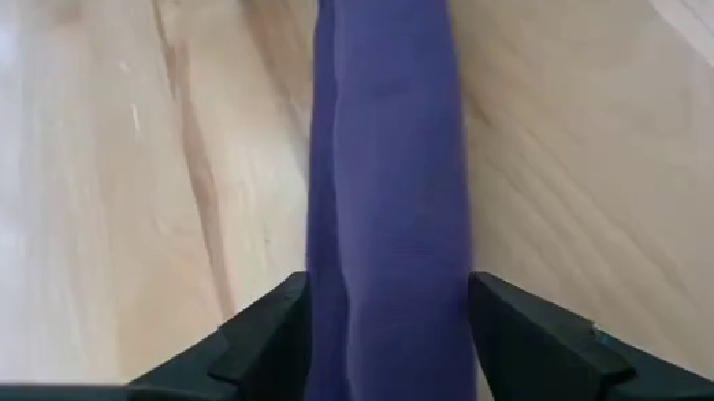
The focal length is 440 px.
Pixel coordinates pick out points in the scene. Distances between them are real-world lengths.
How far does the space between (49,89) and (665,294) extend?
0.313m

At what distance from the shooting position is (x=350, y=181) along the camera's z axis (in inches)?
5.73

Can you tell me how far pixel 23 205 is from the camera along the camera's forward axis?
22.7cm

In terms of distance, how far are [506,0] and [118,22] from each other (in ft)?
0.706

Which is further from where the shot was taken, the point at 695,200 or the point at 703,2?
the point at 703,2

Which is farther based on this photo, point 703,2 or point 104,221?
point 104,221

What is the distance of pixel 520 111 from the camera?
0.545ft

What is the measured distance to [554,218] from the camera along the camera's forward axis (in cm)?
14.7

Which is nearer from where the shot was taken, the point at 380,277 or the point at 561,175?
the point at 380,277

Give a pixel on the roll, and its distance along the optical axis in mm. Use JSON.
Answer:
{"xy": [389, 111], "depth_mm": 150}

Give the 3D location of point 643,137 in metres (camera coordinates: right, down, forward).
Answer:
(0.096, -0.021, 0.149)

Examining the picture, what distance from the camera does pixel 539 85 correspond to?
168 mm

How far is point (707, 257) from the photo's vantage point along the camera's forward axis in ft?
0.427

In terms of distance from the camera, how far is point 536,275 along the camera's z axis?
0.466ft

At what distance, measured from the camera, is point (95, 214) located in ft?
0.690

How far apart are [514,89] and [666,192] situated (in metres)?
0.062

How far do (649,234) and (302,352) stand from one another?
0.375 feet

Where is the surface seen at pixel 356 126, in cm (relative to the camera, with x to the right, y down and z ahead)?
(0.0, -2.5, 15.1)
